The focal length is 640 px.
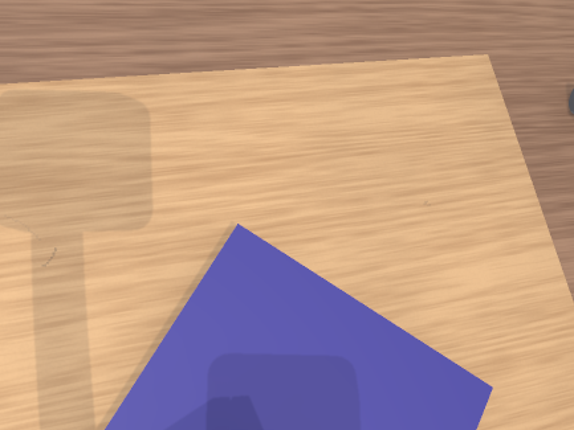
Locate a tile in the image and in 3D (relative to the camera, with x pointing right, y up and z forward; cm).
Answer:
(293, 381), at (0.2, -5.2, 19.6)

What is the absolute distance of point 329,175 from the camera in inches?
9.22

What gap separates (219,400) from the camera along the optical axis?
0.19 metres

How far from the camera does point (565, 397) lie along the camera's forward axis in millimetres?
231

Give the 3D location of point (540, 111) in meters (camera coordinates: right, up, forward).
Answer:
(0.108, 0.044, 0.275)

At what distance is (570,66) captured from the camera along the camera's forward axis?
0.946ft

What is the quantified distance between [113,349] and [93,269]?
0.03m

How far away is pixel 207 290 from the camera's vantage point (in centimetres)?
19.8

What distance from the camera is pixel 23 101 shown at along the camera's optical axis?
8.32 inches

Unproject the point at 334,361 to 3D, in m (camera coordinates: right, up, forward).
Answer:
(0.015, -0.047, 0.202)

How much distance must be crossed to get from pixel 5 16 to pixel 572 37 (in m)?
0.24

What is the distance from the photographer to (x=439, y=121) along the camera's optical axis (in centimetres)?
25.6

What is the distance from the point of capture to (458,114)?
25.9 centimetres
